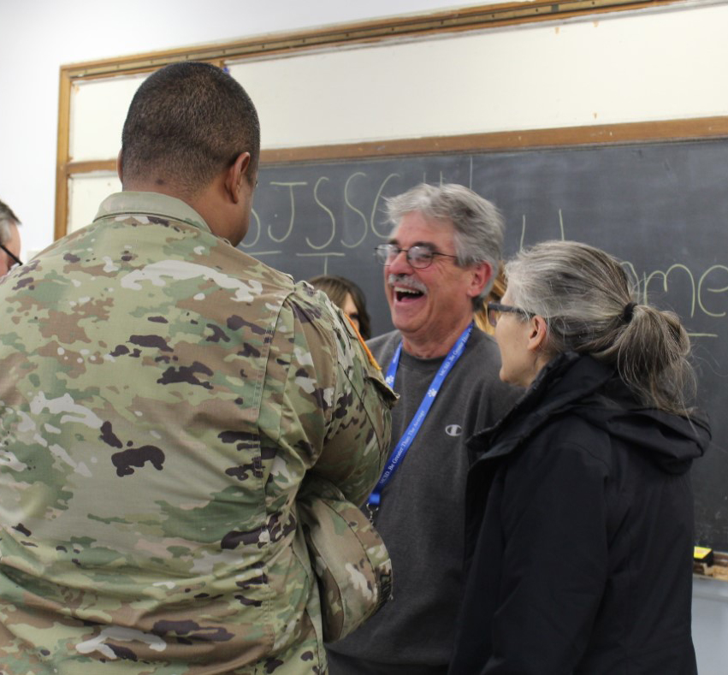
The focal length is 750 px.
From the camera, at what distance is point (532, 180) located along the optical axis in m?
2.67

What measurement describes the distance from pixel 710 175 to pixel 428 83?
42.5 inches

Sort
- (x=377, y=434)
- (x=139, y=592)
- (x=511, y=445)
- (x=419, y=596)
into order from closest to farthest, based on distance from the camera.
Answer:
(x=139, y=592)
(x=377, y=434)
(x=511, y=445)
(x=419, y=596)

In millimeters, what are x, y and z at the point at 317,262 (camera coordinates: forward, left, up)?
(3072, 189, 308)

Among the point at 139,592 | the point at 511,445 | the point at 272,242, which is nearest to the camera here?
the point at 139,592

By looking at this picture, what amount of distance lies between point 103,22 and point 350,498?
3148mm

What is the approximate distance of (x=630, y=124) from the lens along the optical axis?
2502 mm

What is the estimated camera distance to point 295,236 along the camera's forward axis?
10.3ft

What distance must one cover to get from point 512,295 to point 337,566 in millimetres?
736

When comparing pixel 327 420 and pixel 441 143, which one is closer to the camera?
pixel 327 420

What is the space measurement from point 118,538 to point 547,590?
707 millimetres

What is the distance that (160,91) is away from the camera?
1143 mm

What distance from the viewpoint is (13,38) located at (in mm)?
3754

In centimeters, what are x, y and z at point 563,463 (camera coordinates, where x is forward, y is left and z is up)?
(131, -35, -22)

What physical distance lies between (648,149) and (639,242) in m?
0.31

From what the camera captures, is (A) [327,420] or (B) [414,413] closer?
(A) [327,420]

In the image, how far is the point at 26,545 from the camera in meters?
1.02

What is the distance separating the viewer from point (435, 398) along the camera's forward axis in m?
1.81

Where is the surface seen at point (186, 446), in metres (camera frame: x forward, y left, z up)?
(0.97, 0.23, -0.14)

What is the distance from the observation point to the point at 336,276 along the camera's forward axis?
2906 millimetres

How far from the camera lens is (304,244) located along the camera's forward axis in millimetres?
3109

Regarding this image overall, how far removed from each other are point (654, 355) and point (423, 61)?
1.85 m

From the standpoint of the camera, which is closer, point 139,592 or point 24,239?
point 139,592
